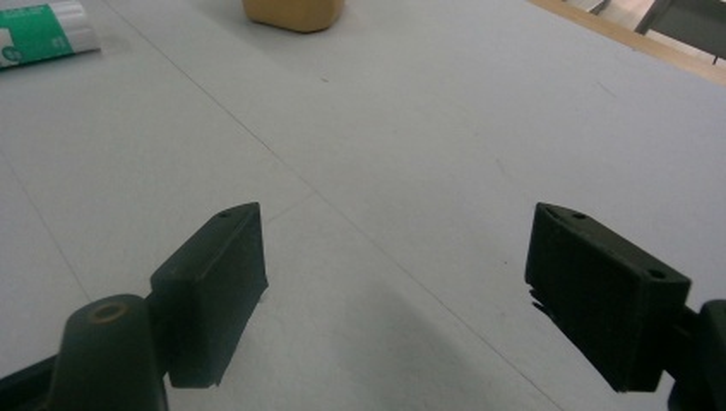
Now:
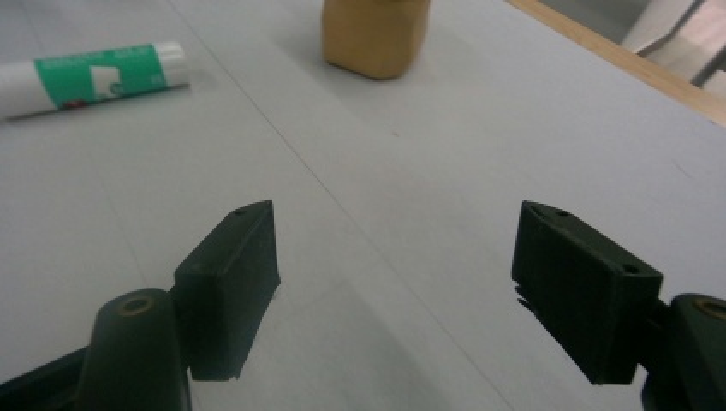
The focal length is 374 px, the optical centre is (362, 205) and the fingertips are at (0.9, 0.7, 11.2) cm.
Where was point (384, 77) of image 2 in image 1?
[311, 31]
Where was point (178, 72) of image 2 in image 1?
[83, 33]
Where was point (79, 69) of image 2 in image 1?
out of view
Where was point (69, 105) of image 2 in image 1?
out of view
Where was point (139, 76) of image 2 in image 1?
[37, 39]
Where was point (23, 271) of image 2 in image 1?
out of view
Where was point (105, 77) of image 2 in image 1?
out of view
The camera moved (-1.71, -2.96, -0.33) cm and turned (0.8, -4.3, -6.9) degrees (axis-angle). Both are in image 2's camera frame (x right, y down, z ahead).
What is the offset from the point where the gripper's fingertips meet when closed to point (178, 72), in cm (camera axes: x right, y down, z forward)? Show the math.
Match in image 1: (83, 33)
Lens distortion: small
Corrected for the turn = (83, 33) rotated by (-0.8, 4.3, 6.9) degrees = (147, 19)
Disparity in y = 19 - 72 = -53 px
Pixels from centre = 19 - 205 = -186 px
Depth = (focal length * move down - pixels from centre * move ahead) / disparity = (374 * (-2.96) - (-186) * (-0.33)) / (-53) = (-1107.04 - 61.38) / (-53) = -1168.42 / (-53) = 22.0 cm
Right of the camera = (x - centre x) * depth / focal length = (178 - 362) * 22.0 / 374 = -10.8 cm
Down from the camera = (y - centre y) * depth / focal length = (72 - 205) * 22.0 / 374 = -7.8 cm
From the fingertips = (right, down, depth) - fingertips = (-10.8, -7.8, 22.0) - (0.9, 0.7, 11.2) = (-11.7, -8.5, 10.8) cm
Between the fingers? no
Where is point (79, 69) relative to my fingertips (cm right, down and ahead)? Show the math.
Match in image 1: out of view, so can't triangulate
Depth by eye: about 19.5 cm
Right of the camera: about -14.9 cm
Down from the camera: about -7.2 cm
From the fingertips = (right, down, depth) - fingertips = (-14.9, -7.2, 19.5) - (0.9, 0.7, 11.2) = (-15.8, -7.9, 8.3) cm
Between the fingers? no
